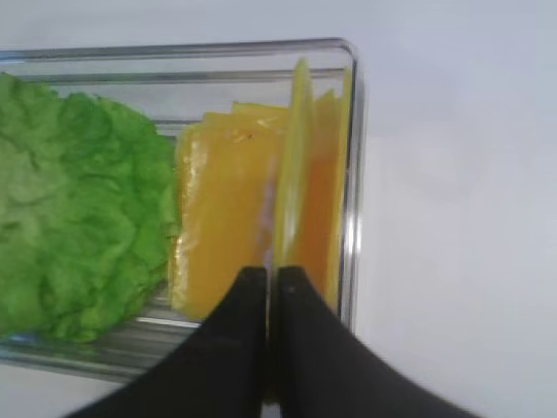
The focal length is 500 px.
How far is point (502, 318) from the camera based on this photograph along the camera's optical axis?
22.2cm

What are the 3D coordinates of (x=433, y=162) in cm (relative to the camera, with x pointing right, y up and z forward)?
(7.4, 2.2, 24.0)

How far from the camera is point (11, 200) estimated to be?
235mm

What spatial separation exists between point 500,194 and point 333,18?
0.12 m

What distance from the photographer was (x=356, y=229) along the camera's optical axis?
244 millimetres

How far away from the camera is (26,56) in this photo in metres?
0.31

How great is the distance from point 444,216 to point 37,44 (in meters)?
0.26

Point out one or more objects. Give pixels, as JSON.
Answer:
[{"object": "lifted yellow cheese slice", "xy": [298, 176]}]

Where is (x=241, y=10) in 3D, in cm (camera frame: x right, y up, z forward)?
(-2.1, 11.0, 27.9)

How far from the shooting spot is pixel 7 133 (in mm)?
238

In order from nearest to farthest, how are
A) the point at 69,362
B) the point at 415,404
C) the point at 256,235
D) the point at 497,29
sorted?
the point at 415,404
the point at 256,235
the point at 497,29
the point at 69,362

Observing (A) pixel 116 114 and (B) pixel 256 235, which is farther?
(A) pixel 116 114

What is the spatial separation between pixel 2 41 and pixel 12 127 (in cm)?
11.4

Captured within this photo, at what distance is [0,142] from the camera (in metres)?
0.24

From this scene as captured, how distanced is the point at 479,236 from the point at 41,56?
268 millimetres

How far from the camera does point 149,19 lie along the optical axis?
29.3 centimetres

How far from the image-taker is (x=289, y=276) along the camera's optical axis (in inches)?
4.40

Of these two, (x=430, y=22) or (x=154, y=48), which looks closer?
(x=430, y=22)
